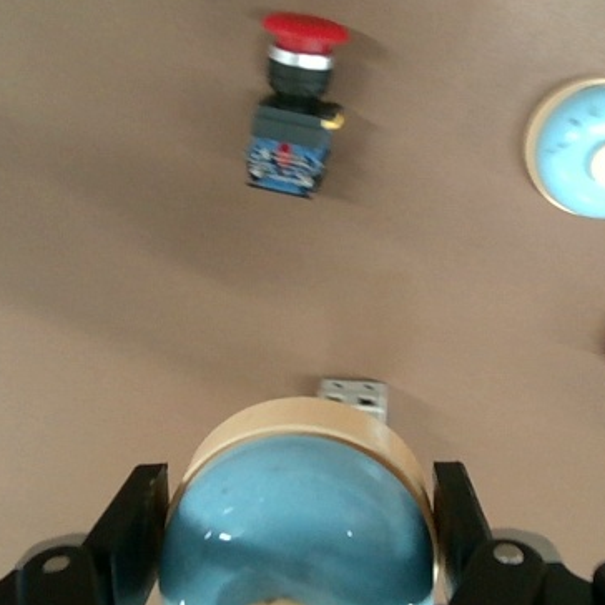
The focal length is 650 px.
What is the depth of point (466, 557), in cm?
11.7
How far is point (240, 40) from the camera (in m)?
0.306
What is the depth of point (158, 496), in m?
0.146
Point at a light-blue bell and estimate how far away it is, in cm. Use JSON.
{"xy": [298, 539], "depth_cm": 12.5}
